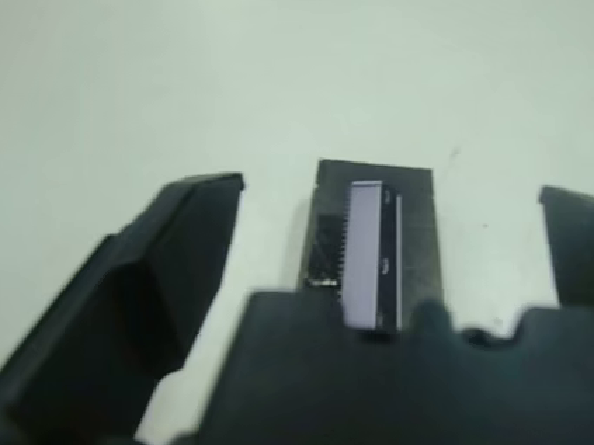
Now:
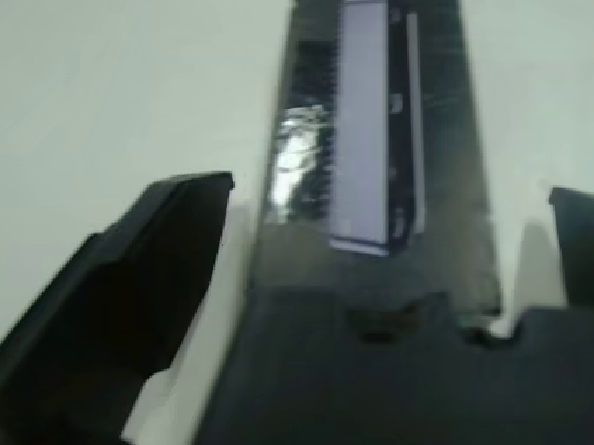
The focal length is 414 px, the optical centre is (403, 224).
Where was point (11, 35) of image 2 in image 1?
[80, 171]
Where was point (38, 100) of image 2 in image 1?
[102, 228]
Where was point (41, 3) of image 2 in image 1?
[106, 145]
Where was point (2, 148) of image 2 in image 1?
[68, 267]
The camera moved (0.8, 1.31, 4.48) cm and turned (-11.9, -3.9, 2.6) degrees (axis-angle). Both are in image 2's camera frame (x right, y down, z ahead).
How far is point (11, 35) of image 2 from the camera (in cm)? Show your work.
Match in image 1: (80, 171)
Lens distortion: too large to triangulate
Estimated depth ≈ 15.9 cm
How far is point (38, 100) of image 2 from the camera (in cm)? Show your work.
Match in image 1: (102, 228)
Lens distortion: small
Corrected for the turn = (102, 228) rotated by (11.9, 3.9, -2.6) degrees = (137, 156)
Parallax in x = 137 - 38 = 99 px
Pixels from centre = 137 - 403 = -266 px
Depth = (focal length · move right - pixels from centre · move ahead) / parallax = (414 · 0.8 - (-266) · 4.48) / 99 = (331.2 - (-1191.68)) / 99 = 1522.88 / 99 = 15.4 cm
